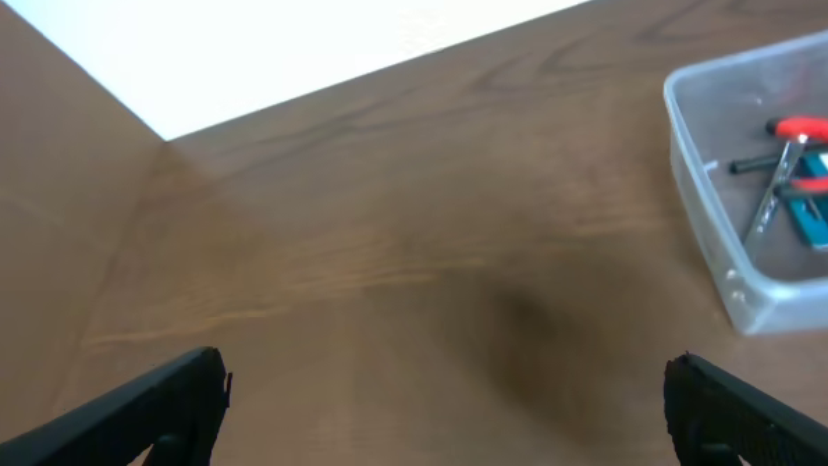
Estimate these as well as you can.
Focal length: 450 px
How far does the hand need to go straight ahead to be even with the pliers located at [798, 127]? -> Approx. 26.7 cm.
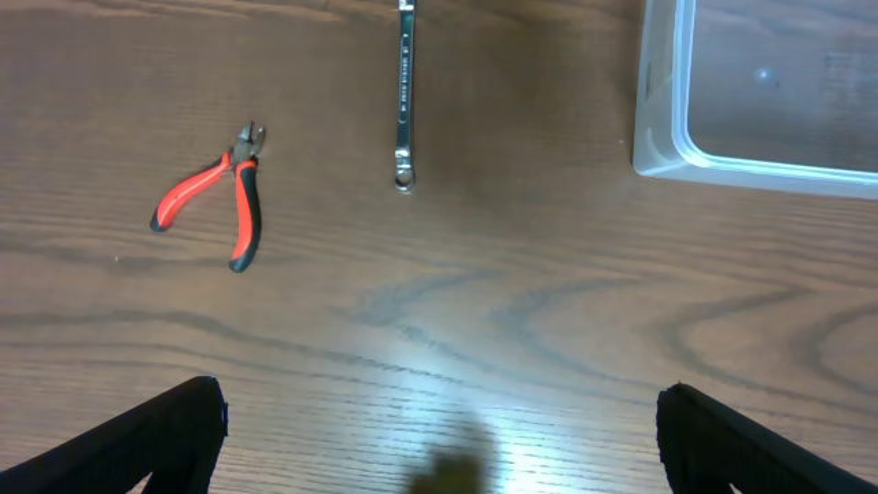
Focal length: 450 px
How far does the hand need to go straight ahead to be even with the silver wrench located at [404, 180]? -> Approx. 24.4 cm.
